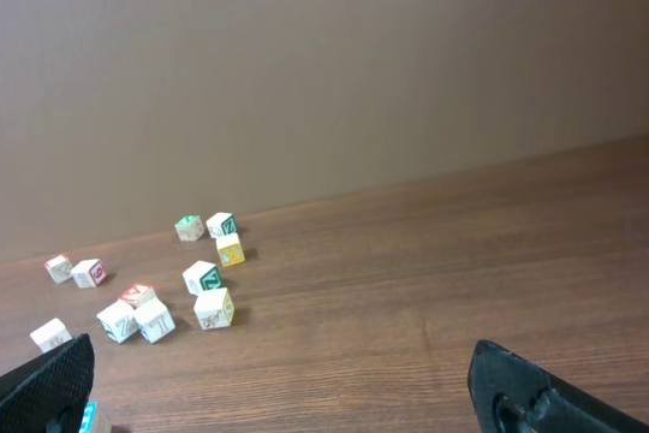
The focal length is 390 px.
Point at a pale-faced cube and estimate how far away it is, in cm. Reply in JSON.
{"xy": [120, 326], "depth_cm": 41.1}
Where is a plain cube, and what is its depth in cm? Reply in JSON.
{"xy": [214, 307], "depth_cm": 38.6}
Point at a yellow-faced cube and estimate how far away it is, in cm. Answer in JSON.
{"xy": [227, 242], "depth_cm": 50.9}
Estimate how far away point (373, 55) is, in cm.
53.5
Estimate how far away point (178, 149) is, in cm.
60.3
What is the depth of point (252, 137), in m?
0.591
